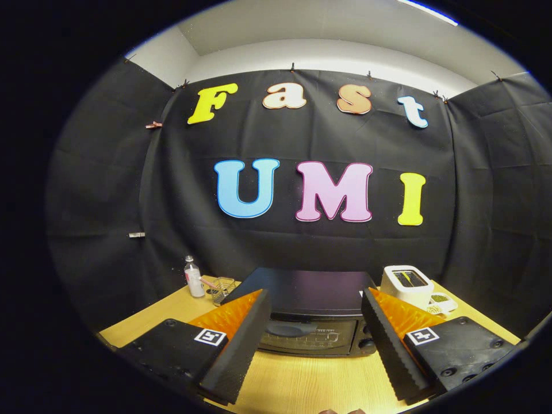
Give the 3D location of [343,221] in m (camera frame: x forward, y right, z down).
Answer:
(0.806, 0.302, 0.075)

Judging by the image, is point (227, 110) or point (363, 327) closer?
point (363, 327)

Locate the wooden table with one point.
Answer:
(310, 379)

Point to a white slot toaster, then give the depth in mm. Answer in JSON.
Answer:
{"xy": [408, 283], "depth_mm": 377}

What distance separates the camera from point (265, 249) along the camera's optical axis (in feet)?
2.764

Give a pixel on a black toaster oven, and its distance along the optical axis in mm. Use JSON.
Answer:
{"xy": [310, 313], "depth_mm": 272}

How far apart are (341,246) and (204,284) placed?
64.3 cm

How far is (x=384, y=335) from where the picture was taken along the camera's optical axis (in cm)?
6.2

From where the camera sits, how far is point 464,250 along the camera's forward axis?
629 mm

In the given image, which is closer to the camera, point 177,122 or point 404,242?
point 404,242

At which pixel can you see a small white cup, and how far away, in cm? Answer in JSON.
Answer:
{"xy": [439, 300], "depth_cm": 37.8}

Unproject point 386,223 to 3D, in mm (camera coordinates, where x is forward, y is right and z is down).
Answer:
(779, 520, 90)

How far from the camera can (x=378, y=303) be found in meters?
0.096

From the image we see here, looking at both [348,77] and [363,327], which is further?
[348,77]

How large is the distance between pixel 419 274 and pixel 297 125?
883 millimetres

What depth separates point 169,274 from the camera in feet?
2.731

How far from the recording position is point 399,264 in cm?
75.8

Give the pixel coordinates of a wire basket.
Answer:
(222,288)

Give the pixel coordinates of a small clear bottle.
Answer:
[193,278]

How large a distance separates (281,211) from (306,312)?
1.959 ft

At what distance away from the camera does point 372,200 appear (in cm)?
79.3

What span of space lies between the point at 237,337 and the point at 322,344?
0.316 meters

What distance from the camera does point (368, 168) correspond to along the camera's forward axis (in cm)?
79.6
